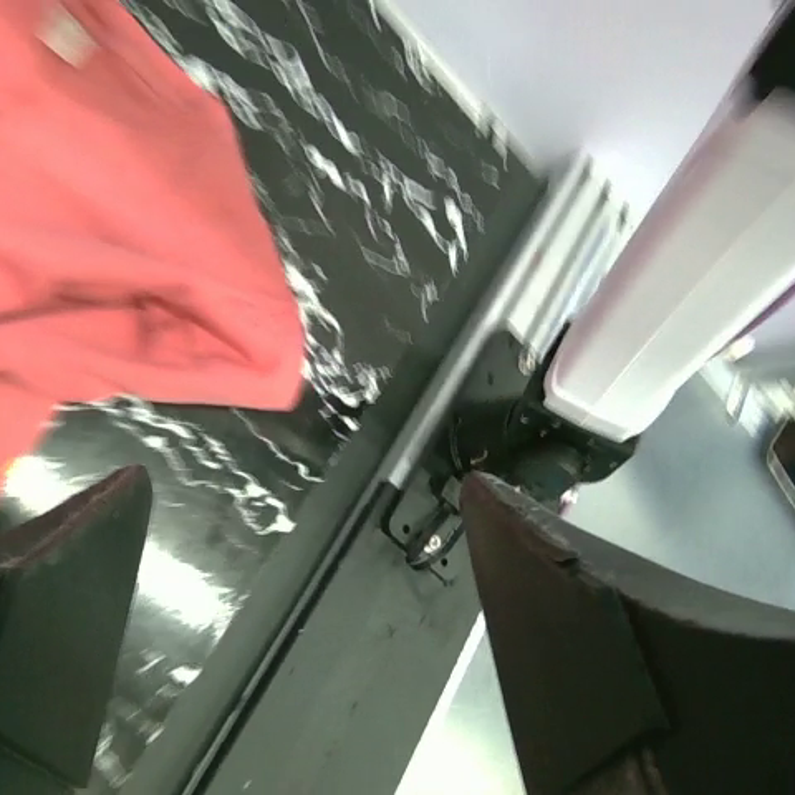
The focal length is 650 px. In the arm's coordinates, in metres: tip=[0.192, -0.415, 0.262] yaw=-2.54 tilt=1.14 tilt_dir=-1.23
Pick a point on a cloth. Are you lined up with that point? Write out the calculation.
Cloth: pixel (25, 231)
Where the gripper would land, going straight down: (100, 515)
Offset right in the picture: about -0.054 m
Offset up in the picture: about 0.157 m
Picture right, in the arm's axes = (cos(yaw), sin(yaw)) = (cos(-2.54), sin(-2.54)) = (-0.824, -0.566)
Picture up, in the arm's axes = (-sin(yaw), cos(yaw)) = (0.566, -0.824)
Move = offset right * picture right + offset up * picture up = -0.054 * (-0.824, -0.566) + 0.157 * (0.566, -0.824) = (0.133, -0.099) m
Target = tip + move = (0.192, -0.415) + (0.133, -0.099) = (0.325, -0.514) m
Distance to move = sqrt(0.133^2 + (-0.099)^2) = 0.166 m
Lined up (within 0.02 m)? 0.166 >= 0.02, so no
